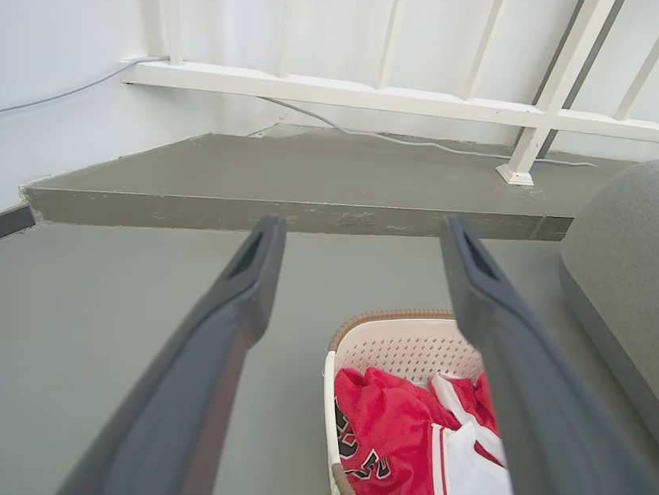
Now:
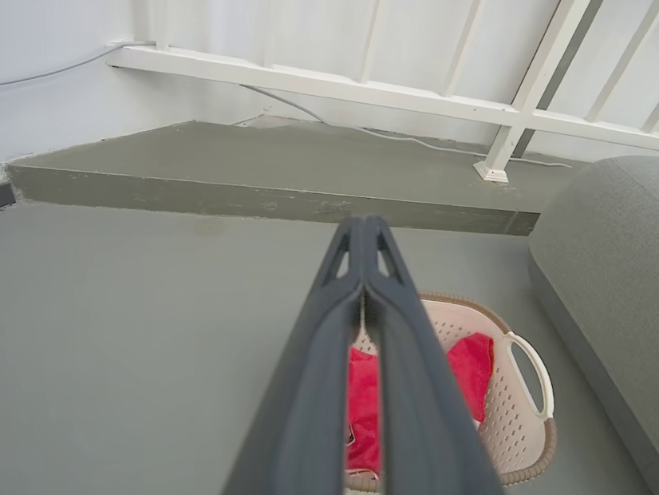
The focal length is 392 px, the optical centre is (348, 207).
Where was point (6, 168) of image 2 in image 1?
[25, 190]
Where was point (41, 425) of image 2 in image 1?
[67, 460]
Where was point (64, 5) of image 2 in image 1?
[76, 24]
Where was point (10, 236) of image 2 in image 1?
[31, 260]
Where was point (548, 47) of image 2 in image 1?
[574, 45]
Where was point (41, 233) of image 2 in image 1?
[61, 256]
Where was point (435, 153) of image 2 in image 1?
[456, 158]
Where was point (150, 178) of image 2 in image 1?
[168, 196]
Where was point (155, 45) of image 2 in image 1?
[169, 60]
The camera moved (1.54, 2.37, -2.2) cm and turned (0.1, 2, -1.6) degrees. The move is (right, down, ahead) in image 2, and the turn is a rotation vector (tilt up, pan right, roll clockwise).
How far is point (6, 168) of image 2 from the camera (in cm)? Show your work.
Same point in image 1: (25, 190)
Lens distortion: too large to triangulate
Depth ≈ 63.2 cm
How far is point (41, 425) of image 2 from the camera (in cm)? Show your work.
Same point in image 1: (67, 460)
Lens distortion: too large to triangulate
Depth ≈ 42.3 cm
